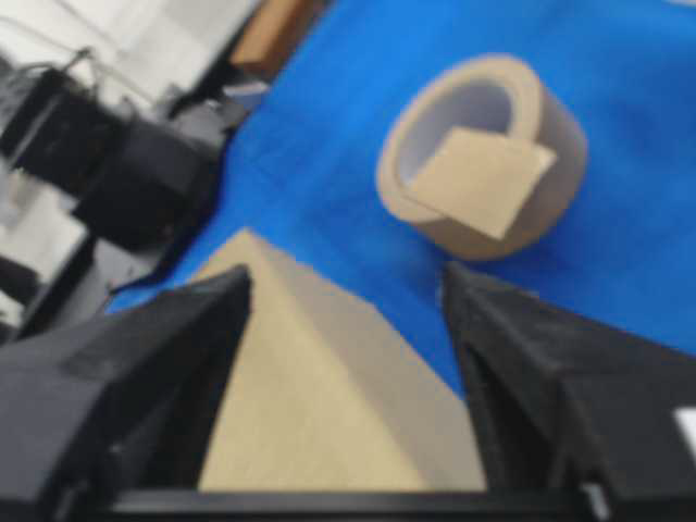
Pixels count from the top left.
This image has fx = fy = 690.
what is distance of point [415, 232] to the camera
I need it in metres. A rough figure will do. About 0.42 m
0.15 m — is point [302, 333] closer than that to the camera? Nope
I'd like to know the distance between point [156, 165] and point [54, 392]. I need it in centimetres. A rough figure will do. About 59 cm
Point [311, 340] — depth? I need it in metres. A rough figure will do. About 0.27 m
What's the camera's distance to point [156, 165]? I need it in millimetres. About 633 mm
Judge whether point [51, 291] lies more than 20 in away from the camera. Yep
